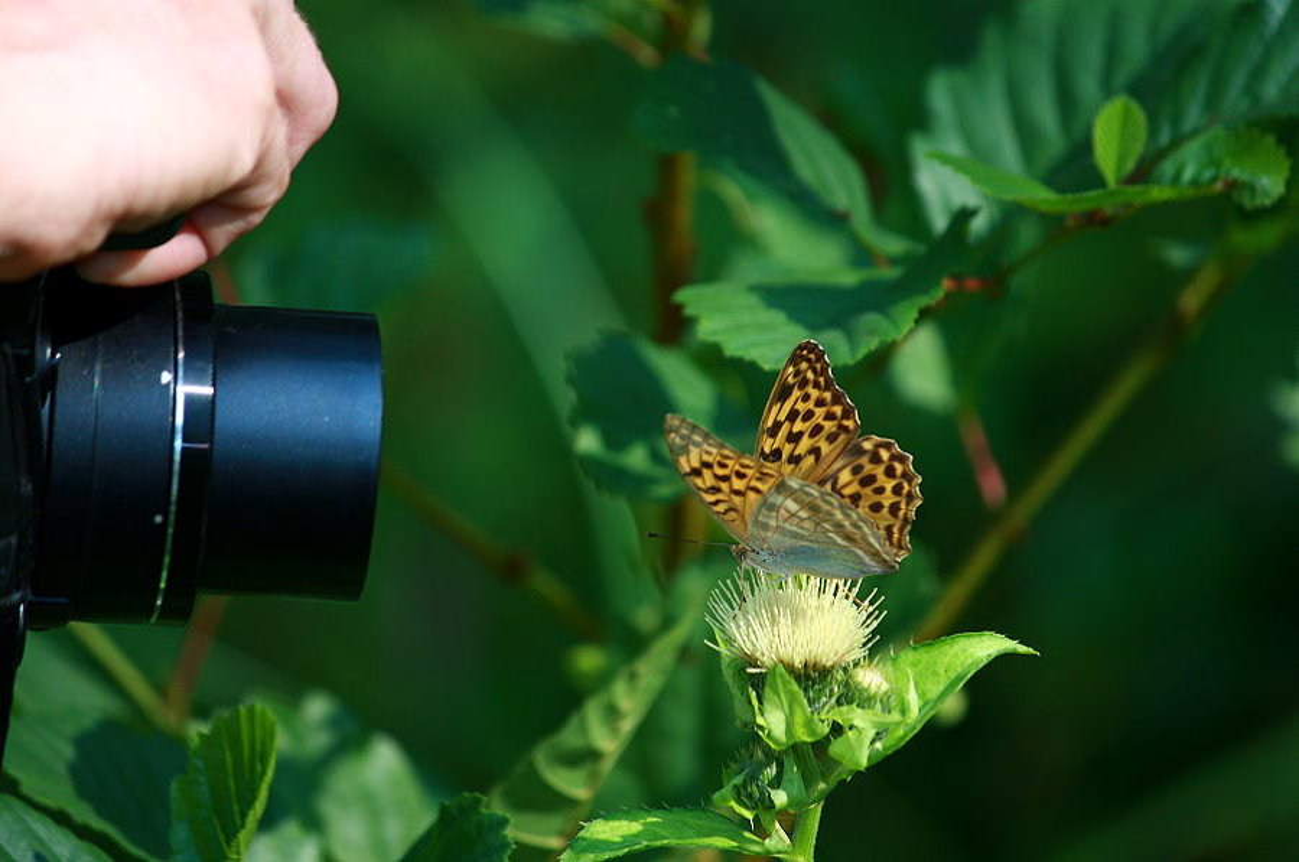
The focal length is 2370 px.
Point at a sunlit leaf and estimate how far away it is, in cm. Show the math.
Position in the image: (1068, 199)
Edge pixels: (927, 153), (1221, 191)
Size in the image = sqrt((1221 - 927)^2 + (191 - 153)^2) = 296 px
Real size ≈ 6.5 cm
Distance = focal length * real size / size in the image = 2370 * 6.5 / 296 = 52.0 cm
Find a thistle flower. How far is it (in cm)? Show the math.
Position in the image: (793, 621)
Edge pixels: (707, 615), (878, 624)
Size in the image = sqrt((878 - 707)^2 + (624 - 615)^2) = 171 px
Real size ≈ 3.4 cm
Distance = focal length * real size / size in the image = 2370 * 3.4 / 171 = 47.1 cm
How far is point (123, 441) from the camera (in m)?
0.47
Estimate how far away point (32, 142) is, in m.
0.41
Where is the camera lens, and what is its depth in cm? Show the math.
Position in the image: (201, 452)
Edge pixels: (42, 504), (380, 394)
Size in the image = sqrt((380 - 42)^2 + (504 - 394)^2) = 355 px
Real size ≈ 7.3 cm
Distance = focal length * real size / size in the image = 2370 * 7.3 / 355 = 48.7 cm
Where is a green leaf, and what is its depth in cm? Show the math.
Position in the image: (826, 306)
Edge pixels: (699, 332), (967, 260)
Size in the image = sqrt((967 - 699)^2 + (332 - 260)^2) = 278 px
Real size ≈ 6.2 cm
Distance = focal length * real size / size in the image = 2370 * 6.2 / 278 = 52.9 cm
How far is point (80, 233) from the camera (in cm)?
42.4
